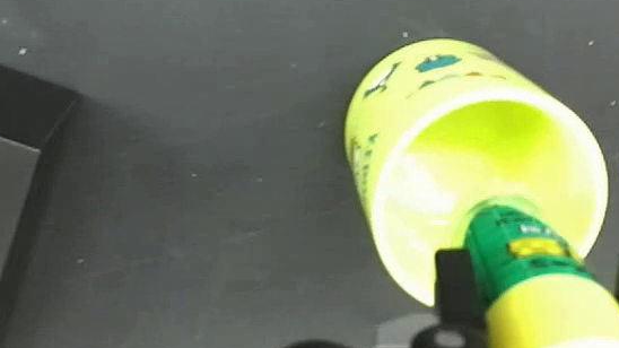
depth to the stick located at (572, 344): 13 centimetres
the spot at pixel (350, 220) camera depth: 39 centimetres
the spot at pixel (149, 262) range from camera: 39 centimetres
